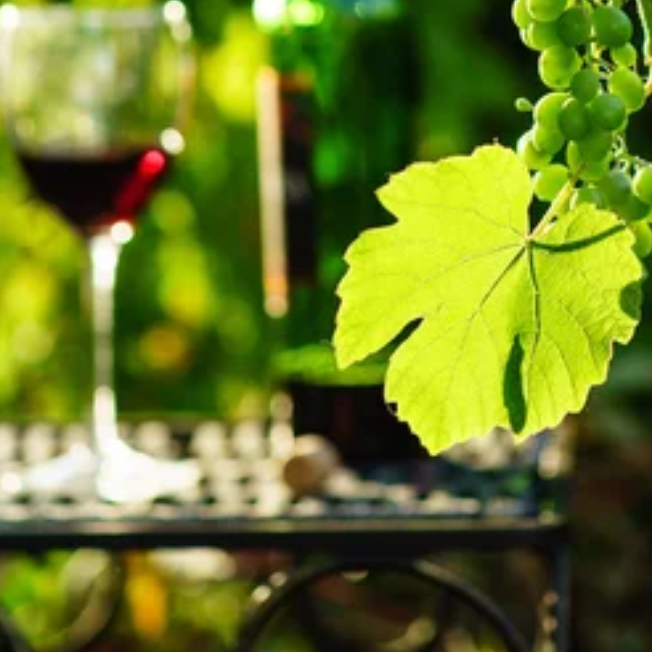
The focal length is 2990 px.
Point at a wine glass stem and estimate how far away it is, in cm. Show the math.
Pixel: (104, 340)
Opposite edges: (104, 231), (104, 457)
Size in the image = 457 − 231 = 226 px
Real size ≈ 10.2 cm
Distance from the camera = focal length × real size / size in the image = 2990 × 10.2 / 226 = 134.9 cm
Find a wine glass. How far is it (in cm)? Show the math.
Pixel: (94, 184)
Opposite edges: (88, 9), (104, 496)
Size in the image = √((104 − 88)² + (496 − 9)²) = 487 px
Real size ≈ 21.7 cm
Distance from the camera = focal length × real size / size in the image = 2990 × 21.7 / 487 = 133.2 cm
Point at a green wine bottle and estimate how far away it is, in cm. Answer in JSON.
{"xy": [332, 173], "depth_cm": 133.8}
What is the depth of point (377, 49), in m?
1.374
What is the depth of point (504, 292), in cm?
78.2
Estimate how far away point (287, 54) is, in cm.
135.1
